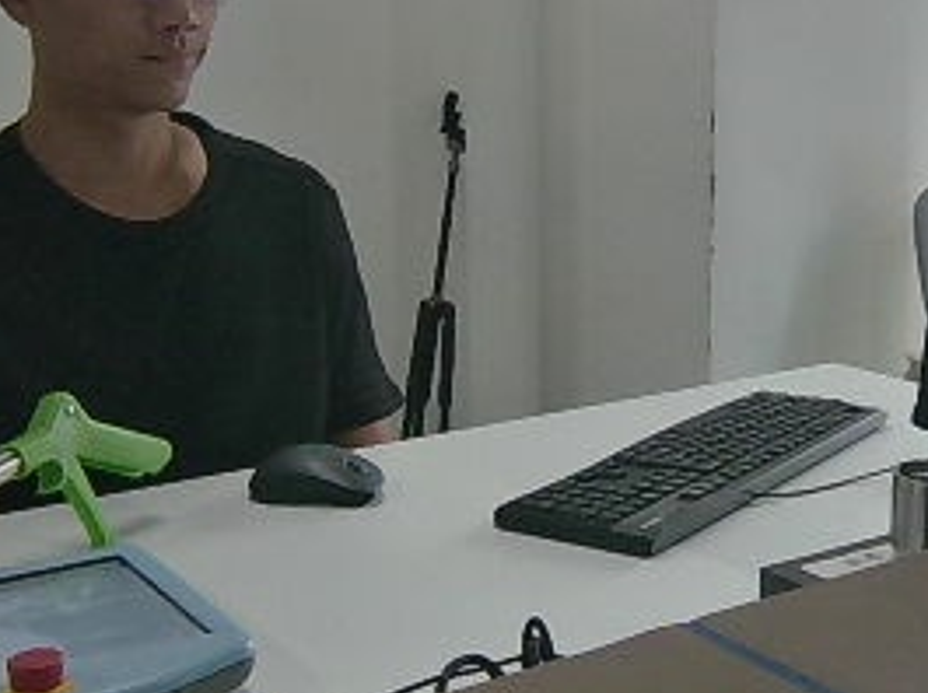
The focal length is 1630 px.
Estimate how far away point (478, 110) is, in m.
2.736
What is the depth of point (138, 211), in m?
1.416
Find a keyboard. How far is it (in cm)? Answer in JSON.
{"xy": [681, 477], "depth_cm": 130.9}
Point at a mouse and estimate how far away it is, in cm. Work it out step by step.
Position in the image: (306, 474)
Endpoints: (254, 470), (383, 477)
Apparent size = sqrt((383 - 254)**2 + (477 - 470)**2) = 129 px
True size ~ 10.1 cm
Depth = focal length * true size / apparent size = 1630 * 10.1 / 129 = 127.6 cm
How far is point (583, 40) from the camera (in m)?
2.594
